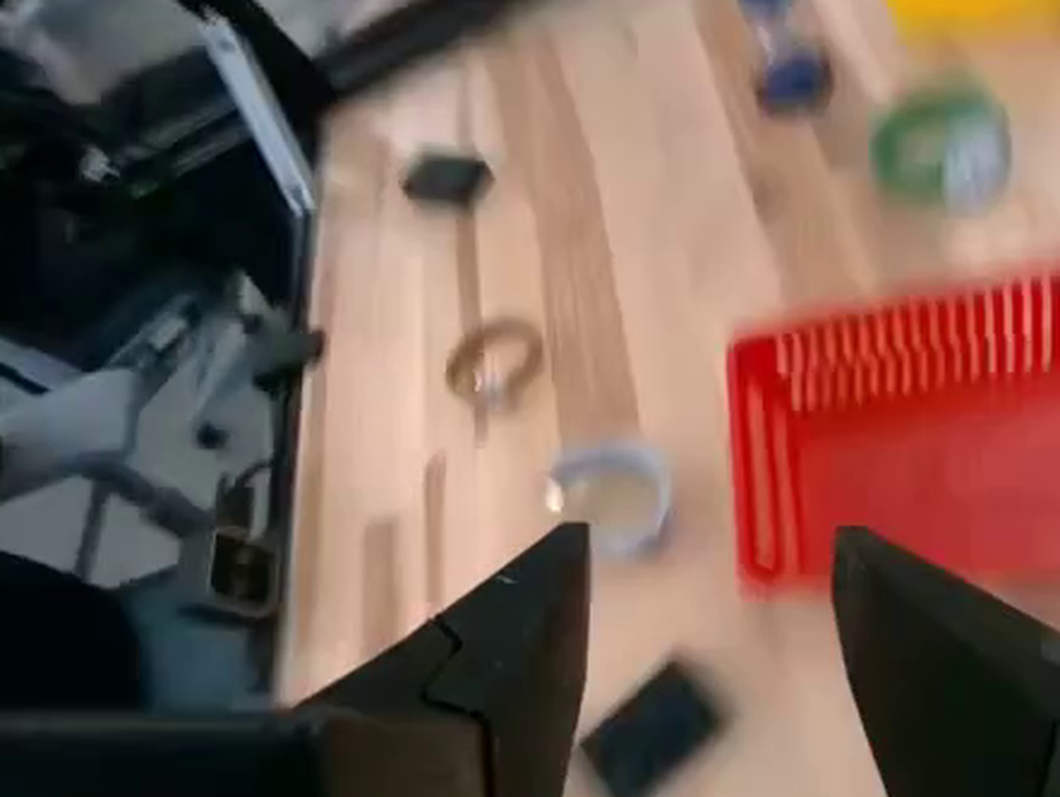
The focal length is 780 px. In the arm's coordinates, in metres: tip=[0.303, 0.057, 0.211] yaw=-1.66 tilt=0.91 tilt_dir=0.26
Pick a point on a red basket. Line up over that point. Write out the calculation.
Red basket: pixel (955, 418)
Where the gripper would land: (909, 727)
Offset right in the picture ≈ 0.037 m
Offset up in the picture ≈ 0.124 m
Picture right, in the arm's axes = (cos(yaw), sin(yaw)) = (cos(-1.66), sin(-1.66)) = (-0.089, -0.996)
Picture up, in the arm's axes = (-sin(yaw), cos(yaw)) = (0.996, -0.089)
Move = offset right × picture right + offset up × picture up = 0.037 × (-0.089, -0.996) + 0.124 × (0.996, -0.089) = (0.120, -0.048) m
Goal = tip + move = (0.303, 0.057) + (0.120, -0.048) = (0.423, 0.009) m
Length of the move = √(0.120² + (-0.048)²) = 0.129 m
Lined up to begin with (within 0.02 m)? 0.129 ≥ 0.02, so no
